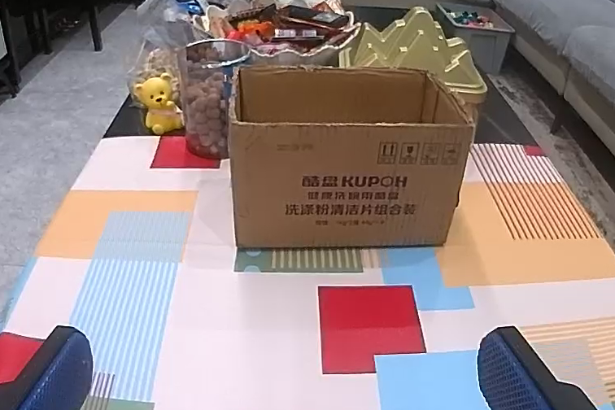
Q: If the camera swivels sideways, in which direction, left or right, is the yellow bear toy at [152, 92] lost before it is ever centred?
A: right
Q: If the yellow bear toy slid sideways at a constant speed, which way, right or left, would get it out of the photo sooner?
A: left
